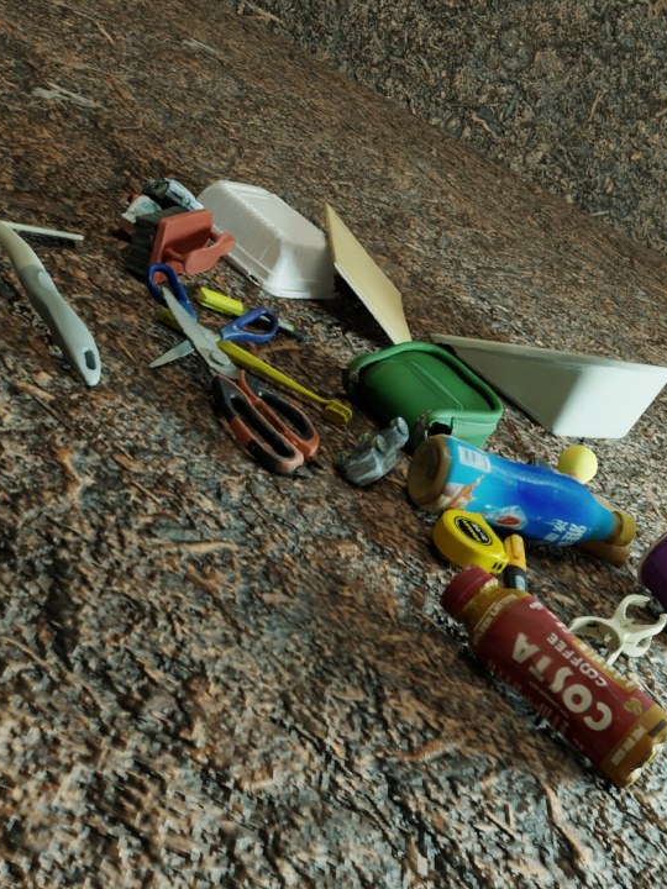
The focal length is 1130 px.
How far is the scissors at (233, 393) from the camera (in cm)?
92.9
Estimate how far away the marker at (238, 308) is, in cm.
109.8
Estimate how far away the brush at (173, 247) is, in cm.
109.7
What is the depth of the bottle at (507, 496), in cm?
97.8
